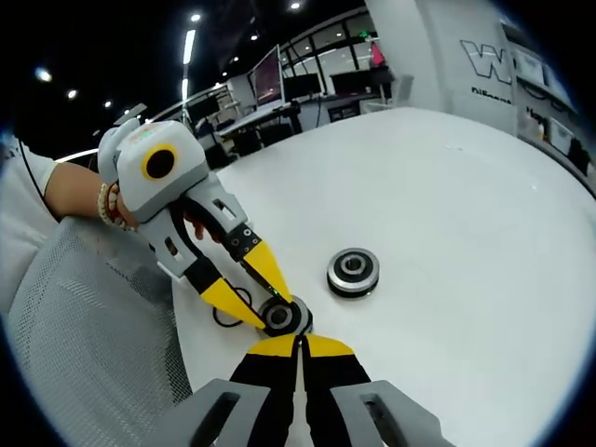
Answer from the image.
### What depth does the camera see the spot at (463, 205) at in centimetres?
approximately 18.7 cm

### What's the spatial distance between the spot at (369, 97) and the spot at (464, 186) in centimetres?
approximately 228.8 cm

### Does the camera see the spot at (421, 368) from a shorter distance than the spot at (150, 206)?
yep

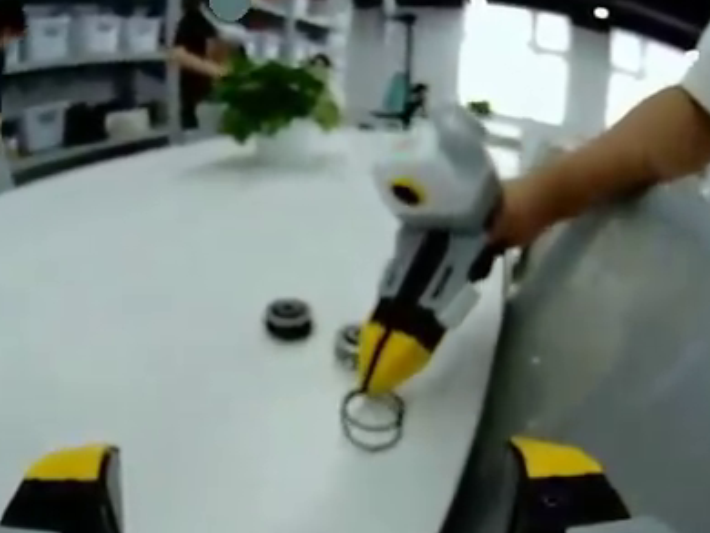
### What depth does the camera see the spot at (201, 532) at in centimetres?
approximately 16.0 cm

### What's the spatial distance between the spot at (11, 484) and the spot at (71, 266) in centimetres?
approximately 33.2 cm

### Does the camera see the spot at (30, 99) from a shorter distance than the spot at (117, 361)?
nope

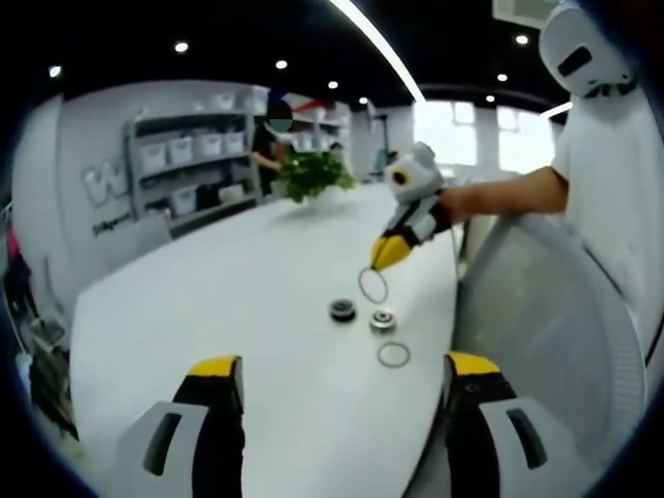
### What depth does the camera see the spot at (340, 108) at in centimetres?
approximately 411.7 cm

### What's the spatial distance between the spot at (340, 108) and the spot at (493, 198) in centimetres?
approximately 496.8 cm

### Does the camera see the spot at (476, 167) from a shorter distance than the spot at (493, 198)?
nope

